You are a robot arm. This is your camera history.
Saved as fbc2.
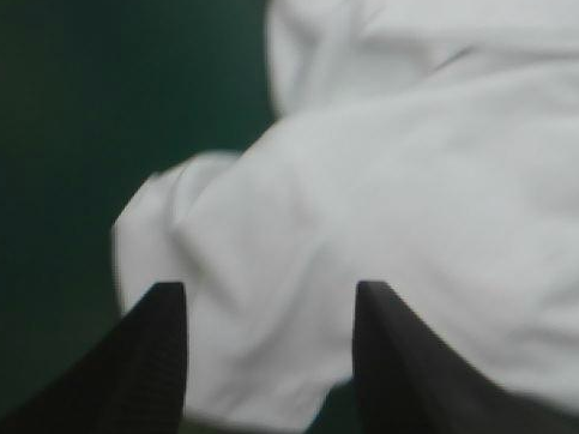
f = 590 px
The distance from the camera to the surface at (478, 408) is 77 mm.
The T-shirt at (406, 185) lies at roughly 263 mm from the camera.
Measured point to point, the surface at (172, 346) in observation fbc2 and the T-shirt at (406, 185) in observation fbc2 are 178 mm apart.
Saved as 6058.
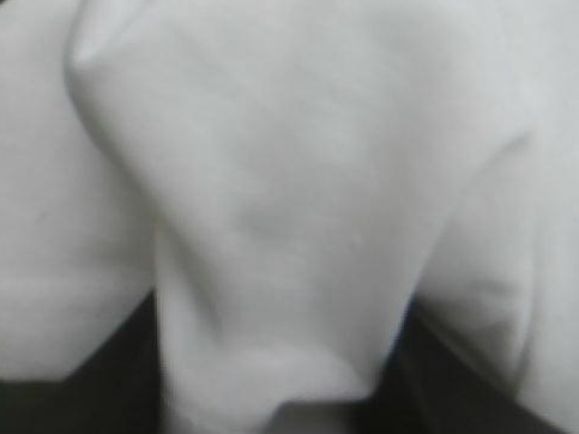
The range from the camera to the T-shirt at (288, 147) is 101 mm.
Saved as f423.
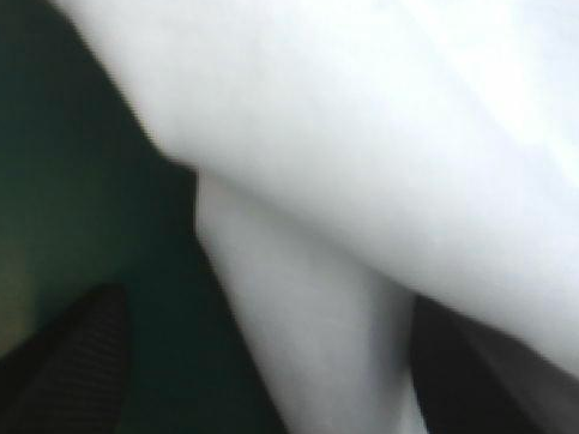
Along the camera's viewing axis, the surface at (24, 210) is 114 mm out.
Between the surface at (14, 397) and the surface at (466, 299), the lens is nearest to the surface at (14, 397).
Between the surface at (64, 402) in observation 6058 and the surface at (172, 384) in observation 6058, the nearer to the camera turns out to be the surface at (64, 402) in observation 6058.
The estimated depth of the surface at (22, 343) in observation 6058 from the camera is 119 mm.
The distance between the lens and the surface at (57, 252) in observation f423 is 116 mm.
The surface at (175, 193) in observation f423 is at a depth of 116 mm.
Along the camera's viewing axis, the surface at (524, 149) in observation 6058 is 108 mm out.
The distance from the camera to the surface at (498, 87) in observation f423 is 113 mm.
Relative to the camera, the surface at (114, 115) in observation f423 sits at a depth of 113 mm.
